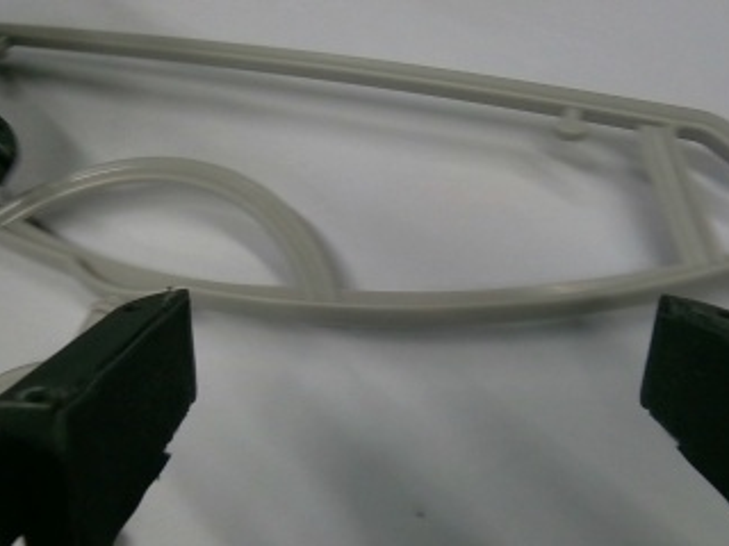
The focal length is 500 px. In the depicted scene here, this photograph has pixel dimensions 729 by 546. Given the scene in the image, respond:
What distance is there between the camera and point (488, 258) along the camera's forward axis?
0.485 feet

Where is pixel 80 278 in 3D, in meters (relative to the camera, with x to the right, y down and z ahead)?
(-0.090, 0.002, 0.156)

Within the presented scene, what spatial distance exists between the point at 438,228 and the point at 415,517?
8.3cm

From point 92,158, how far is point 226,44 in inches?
2.81

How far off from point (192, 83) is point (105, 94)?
36mm

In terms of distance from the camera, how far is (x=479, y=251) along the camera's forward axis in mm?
149

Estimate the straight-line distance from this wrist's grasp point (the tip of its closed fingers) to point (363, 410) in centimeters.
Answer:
3.2

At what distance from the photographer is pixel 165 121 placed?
192 mm

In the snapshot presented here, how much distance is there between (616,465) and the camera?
0.377 ft

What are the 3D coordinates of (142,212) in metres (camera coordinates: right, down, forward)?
(-0.076, -0.021, 0.169)

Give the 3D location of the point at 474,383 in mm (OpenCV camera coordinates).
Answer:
(29, 29, 129)

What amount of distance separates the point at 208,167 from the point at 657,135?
0.506 ft

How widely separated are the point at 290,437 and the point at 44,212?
12.0 centimetres

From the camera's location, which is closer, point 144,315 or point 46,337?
point 144,315

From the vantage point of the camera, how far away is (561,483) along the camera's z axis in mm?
114

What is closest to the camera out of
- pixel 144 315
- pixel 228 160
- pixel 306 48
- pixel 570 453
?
pixel 144 315

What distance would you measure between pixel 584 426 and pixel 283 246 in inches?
3.86

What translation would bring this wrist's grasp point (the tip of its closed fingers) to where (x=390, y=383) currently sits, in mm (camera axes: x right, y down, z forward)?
(-3, 21, 18)

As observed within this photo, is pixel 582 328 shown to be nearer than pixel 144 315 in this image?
No

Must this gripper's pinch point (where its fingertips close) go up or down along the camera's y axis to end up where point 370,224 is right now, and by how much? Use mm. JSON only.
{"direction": "up", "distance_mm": 24}

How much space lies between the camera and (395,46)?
0.204 meters

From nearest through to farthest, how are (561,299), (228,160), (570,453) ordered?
(570,453)
(561,299)
(228,160)

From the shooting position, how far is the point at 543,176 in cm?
16.2

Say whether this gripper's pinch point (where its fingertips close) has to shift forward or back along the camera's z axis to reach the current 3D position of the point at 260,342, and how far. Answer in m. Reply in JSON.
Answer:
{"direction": "forward", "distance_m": 0.028}

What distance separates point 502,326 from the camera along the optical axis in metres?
0.137

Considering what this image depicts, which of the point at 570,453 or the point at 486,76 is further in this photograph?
the point at 486,76

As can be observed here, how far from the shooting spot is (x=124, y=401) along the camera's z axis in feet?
0.219
